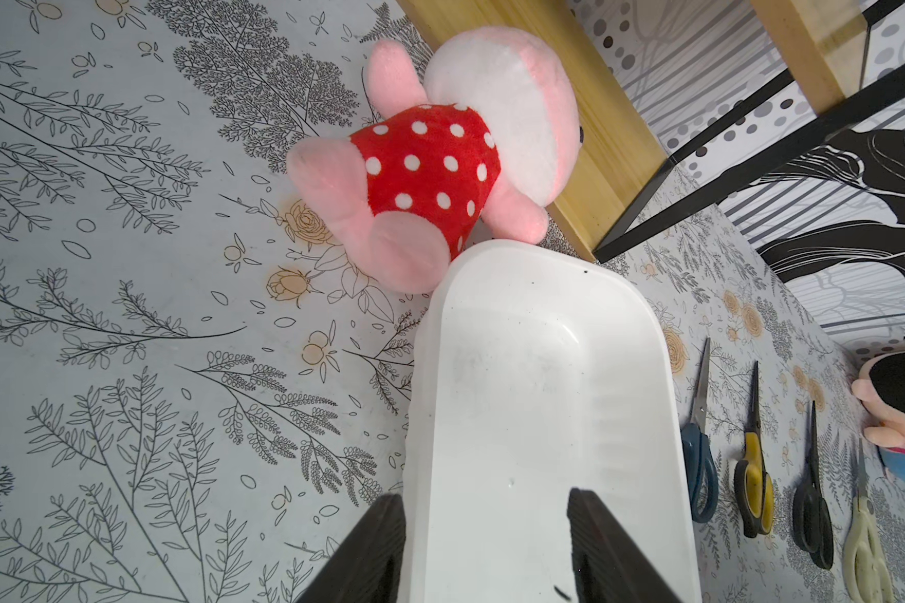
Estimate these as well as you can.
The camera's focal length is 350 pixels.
<question>How far must you still advance to be level with the yellow-black scissors at (754,484)?</question>
<answer>approx. 15.5 centimetres</answer>
<question>How much left-right adjustment before the fingers are lined up with the blue-handled scissors at (699,460)?</question>
<answer>18.5 centimetres to the right</answer>
<question>what's the side-to-side gap from the fingers to the yellow-black scissors at (754,484)</question>
<answer>25.2 centimetres to the right</answer>
<question>Quick one: depth of the blue-handled scissors at (699,460)?</question>
<answer>approx. 29.5 centimetres</answer>
